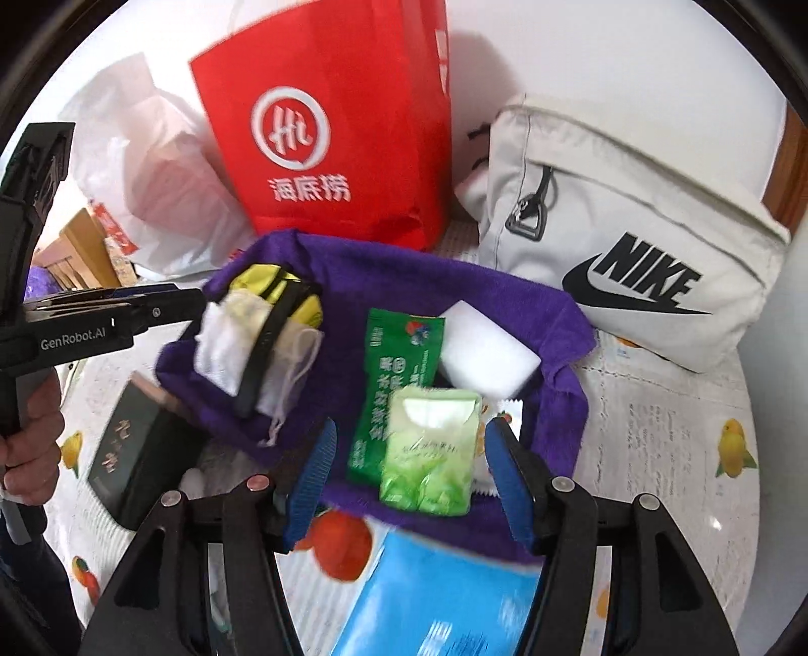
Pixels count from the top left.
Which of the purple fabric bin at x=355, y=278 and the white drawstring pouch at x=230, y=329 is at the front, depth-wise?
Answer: The white drawstring pouch.
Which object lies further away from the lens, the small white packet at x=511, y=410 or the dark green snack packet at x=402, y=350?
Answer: The dark green snack packet.
